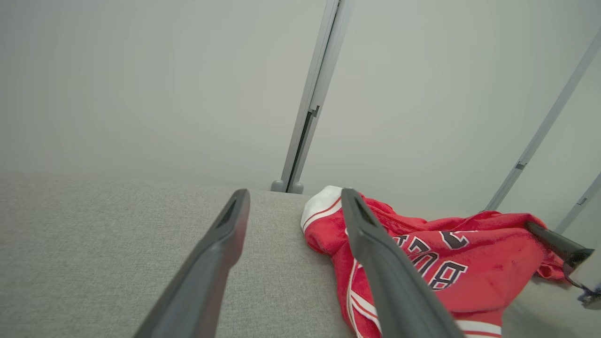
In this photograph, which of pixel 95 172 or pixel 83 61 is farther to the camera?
pixel 95 172

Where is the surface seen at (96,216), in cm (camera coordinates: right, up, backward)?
(-23.8, -4.3, -26.1)

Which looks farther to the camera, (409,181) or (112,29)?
(409,181)

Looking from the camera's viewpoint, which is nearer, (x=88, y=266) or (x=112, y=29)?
(x=88, y=266)

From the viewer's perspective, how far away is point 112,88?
53.3 cm

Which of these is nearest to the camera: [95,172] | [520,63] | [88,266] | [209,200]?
[88,266]

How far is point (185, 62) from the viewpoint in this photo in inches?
21.67

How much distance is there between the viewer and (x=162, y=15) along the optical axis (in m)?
0.498

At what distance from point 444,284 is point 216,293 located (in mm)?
286

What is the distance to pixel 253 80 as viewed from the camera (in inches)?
23.89

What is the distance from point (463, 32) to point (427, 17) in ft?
0.462

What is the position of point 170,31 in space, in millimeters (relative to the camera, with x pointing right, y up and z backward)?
(-298, 342, -514)

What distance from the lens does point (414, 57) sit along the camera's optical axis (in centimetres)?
67.4

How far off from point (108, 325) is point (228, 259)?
17.3cm

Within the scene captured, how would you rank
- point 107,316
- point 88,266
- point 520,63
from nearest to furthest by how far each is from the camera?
point 107,316
point 88,266
point 520,63

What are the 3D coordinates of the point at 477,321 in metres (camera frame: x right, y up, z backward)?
(0.183, -0.146, -0.229)

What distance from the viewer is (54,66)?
482 mm

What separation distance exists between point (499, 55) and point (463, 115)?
213 millimetres

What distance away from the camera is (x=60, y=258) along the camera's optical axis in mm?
202

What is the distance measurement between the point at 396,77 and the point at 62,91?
0.870 m

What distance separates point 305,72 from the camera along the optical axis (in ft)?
2.068

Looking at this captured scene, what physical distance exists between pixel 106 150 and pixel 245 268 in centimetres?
59.8

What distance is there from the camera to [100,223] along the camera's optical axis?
0.830 feet
